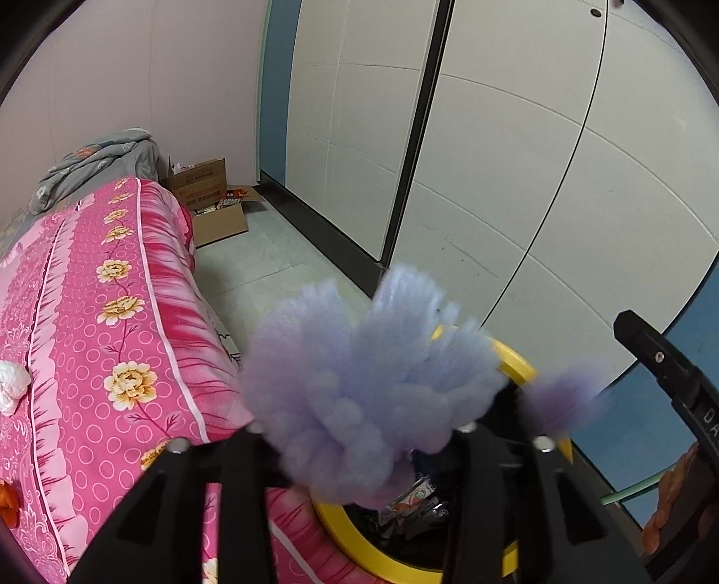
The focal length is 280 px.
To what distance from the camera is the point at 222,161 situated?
42.18 inches

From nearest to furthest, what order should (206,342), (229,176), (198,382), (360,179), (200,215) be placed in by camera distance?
1. (198,382)
2. (206,342)
3. (360,179)
4. (200,215)
5. (229,176)

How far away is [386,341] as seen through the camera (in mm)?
75

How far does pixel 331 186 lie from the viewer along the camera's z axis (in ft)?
3.238

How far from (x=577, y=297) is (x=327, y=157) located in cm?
92.1

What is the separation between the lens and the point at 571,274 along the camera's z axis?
448 mm

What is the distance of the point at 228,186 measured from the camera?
1327 millimetres

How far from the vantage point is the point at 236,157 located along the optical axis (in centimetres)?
132.5

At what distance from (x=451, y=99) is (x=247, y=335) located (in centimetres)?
92.8

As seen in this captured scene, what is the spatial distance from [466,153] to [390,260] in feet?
1.444

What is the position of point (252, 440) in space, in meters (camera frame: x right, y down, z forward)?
(-0.033, 0.041, 0.073)

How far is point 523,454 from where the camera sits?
0.212 feet

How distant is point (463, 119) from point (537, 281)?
1.334ft

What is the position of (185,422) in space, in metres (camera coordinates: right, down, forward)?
(-0.125, 0.084, 0.156)

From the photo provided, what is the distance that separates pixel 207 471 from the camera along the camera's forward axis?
0.063 metres

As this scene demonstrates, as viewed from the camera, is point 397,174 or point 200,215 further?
point 200,215

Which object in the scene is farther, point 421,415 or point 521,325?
point 521,325
